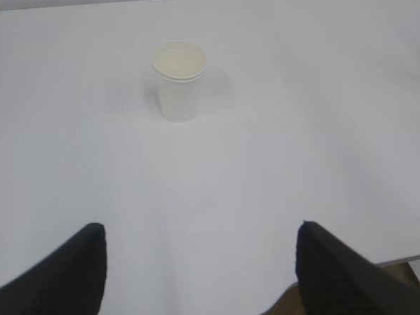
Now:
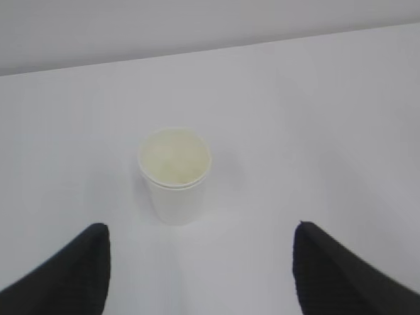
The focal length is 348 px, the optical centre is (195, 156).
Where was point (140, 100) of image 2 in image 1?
[147, 31]
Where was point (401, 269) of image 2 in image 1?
[346, 153]
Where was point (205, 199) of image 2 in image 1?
[200, 104]
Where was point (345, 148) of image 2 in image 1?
[315, 73]
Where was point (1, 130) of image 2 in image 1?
[31, 49]
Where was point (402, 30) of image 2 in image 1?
out of view
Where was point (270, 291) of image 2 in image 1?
[247, 163]
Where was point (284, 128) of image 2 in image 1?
[267, 57]
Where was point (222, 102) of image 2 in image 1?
[217, 36]
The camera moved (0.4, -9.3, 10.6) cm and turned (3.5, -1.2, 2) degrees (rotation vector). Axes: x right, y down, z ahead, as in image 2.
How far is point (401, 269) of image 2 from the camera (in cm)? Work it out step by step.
Same point in image 1: (346, 153)
Lens distortion: small
With the camera's turn undone = (346, 153) rotated by (-3.5, 1.2, -2) degrees = (355, 169)
Parallax in y = 169 - 269 = -100 px
Pixels from centre = 169 - 156 = 13 px
Depth = (focal length · move down - pixels from centre · move ahead) / parallax = (348 · (-9.3) - 13 · 10.6) / (-100) = (-3236.4 - 137.8) / (-100) = -3374.2 / (-100) = 33.7 cm
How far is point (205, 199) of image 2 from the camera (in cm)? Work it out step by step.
Same point in image 1: (200, 104)
Lens distortion: small
With the camera's turn undone = (200, 104) rotated by (-3.5, 1.2, -2) degrees = (206, 125)
Parallax in y = 125 - 199 = -74 px
Pixels from centre = 125 - 156 = -31 px
Depth = (focal length · move down - pixels from centre · move ahead) / parallax = (348 · (-9.3) - (-31) · 10.6) / (-74) = (-3236.4 - (-328.6)) / (-74) = -2907.8 / (-74) = 39.3 cm
